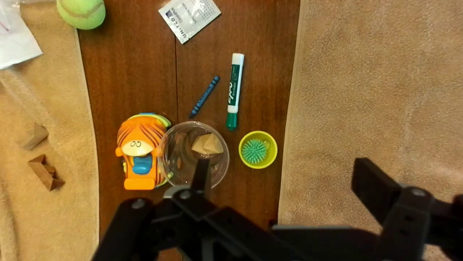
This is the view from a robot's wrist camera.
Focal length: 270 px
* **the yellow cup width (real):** 5.9 cm.
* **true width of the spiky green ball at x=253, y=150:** 3.7 cm.
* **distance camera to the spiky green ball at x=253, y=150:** 40.8 cm.
